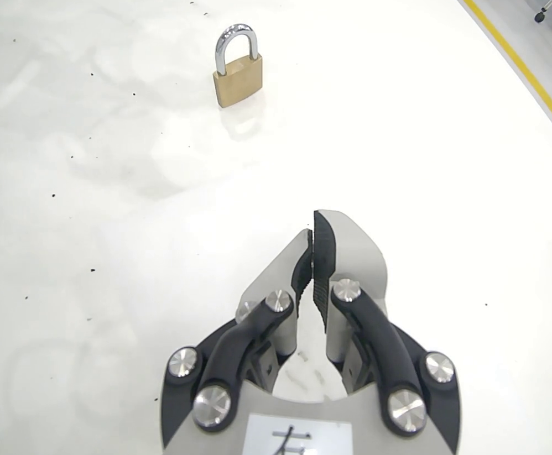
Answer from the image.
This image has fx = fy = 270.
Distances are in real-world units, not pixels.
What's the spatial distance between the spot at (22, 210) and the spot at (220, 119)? 168 millimeters
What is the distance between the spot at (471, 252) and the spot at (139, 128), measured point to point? 297 millimeters
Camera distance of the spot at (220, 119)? 231 millimeters
